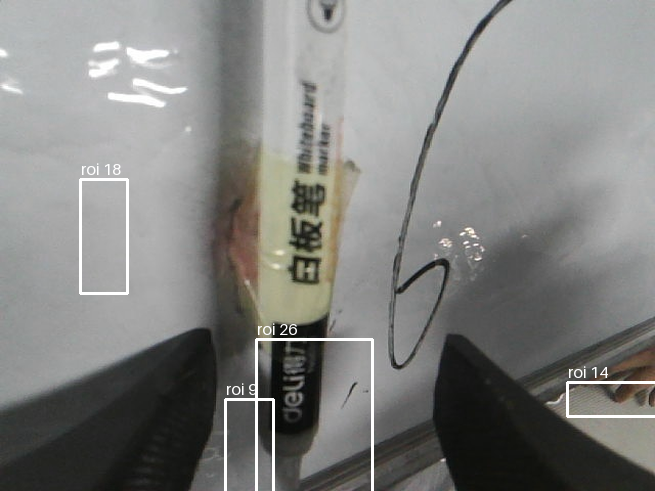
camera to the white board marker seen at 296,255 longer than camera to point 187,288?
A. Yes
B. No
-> B.
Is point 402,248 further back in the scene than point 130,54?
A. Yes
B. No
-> A.
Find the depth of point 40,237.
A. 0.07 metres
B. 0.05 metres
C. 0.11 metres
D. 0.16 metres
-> C.
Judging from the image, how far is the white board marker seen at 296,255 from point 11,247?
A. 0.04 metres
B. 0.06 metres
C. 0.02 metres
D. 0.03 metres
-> B.
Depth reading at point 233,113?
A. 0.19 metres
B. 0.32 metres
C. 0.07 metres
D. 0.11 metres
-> D.
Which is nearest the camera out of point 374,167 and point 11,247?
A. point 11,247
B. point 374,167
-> A.
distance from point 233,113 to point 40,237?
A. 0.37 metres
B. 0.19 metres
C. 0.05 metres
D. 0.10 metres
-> C.
